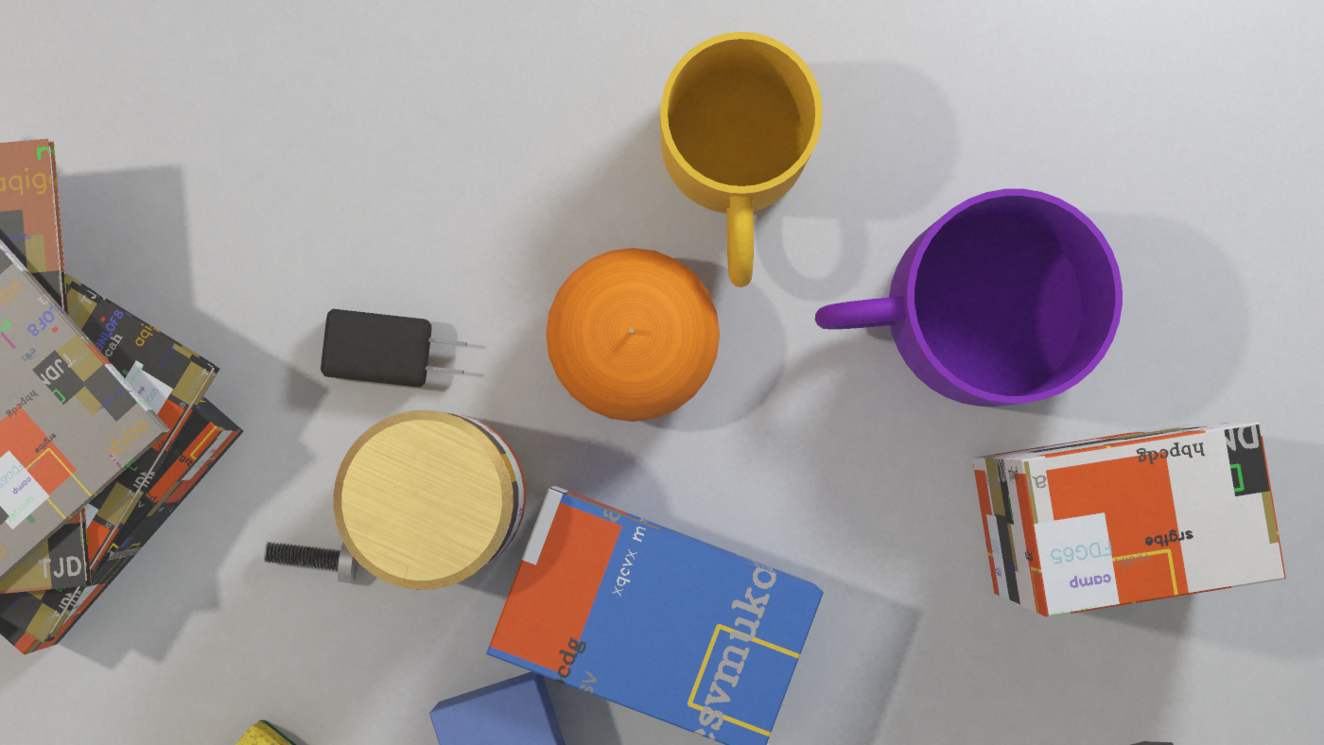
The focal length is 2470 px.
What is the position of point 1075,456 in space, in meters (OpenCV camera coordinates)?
(0.162, 0.033, 0.971)

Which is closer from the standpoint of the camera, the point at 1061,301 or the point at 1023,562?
the point at 1023,562

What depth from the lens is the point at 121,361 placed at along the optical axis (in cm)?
104.9

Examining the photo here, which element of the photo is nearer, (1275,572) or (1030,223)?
(1275,572)

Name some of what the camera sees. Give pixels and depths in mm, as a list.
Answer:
- charger (378, 348): 1104 mm

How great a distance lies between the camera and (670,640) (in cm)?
105.4

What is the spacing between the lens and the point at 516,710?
3.524ft

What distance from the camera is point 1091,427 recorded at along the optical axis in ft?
3.695

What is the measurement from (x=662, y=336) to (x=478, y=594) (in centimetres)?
15.8

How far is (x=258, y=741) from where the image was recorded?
1.095 metres

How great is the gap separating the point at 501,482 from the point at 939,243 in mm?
244

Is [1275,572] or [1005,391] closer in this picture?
[1275,572]

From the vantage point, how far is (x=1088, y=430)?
1126mm

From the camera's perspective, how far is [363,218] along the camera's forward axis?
1.129 m

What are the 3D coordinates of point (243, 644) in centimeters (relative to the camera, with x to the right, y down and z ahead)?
(-19.0, 12.3, 112.3)

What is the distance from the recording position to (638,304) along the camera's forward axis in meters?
1.058

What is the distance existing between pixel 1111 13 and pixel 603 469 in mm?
312

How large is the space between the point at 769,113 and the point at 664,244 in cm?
7.6
